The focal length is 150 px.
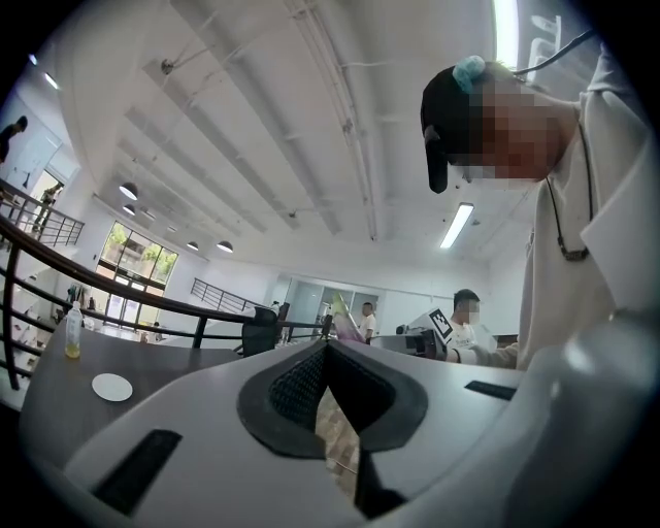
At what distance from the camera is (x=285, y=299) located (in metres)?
5.486

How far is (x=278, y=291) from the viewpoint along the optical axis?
5342 mm

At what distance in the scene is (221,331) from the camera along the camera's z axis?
236.0 cm

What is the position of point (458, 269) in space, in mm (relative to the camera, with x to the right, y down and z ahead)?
(3002, 100, 2963)

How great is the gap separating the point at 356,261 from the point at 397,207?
173.9cm

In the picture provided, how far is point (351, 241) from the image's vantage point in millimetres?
4276

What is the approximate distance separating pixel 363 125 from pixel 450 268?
10.992 ft

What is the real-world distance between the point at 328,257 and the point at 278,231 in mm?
2214

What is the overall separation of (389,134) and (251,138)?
2.363m

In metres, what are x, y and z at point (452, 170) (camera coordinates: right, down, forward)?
(1.808, -1.367, 1.699)

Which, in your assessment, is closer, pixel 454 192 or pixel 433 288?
pixel 454 192

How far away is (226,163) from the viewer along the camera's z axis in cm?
283.5

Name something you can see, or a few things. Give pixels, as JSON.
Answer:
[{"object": "person", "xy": [466, 321]}]

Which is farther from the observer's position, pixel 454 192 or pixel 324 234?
pixel 324 234

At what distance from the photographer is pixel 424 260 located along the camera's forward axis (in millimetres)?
3362

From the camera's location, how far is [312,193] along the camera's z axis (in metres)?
3.079

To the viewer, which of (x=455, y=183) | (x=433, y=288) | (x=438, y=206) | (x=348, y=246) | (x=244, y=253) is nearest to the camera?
(x=455, y=183)

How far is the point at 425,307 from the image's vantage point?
3.016 meters
